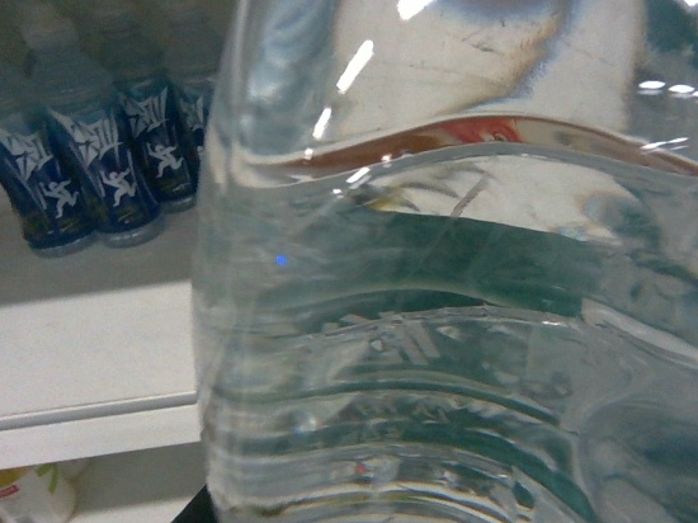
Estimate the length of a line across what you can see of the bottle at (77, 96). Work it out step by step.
True size ≈ 22.4 cm
Edges: (42, 3), (134, 243)
Size in the image = √((134 - 42)² + (243 - 3)²) = 257 px
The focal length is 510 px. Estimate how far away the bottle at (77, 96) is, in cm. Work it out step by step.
Depth = focal length · true size / size in the image = 510 · 22.4 / 257 = 44.5 cm
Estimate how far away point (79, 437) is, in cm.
34.0
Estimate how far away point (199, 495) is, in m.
0.108
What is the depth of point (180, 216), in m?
0.554
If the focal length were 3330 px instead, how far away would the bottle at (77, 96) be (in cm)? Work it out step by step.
Depth = focal length · true size / size in the image = 3330 · 22.4 / 257 = 290.2 cm
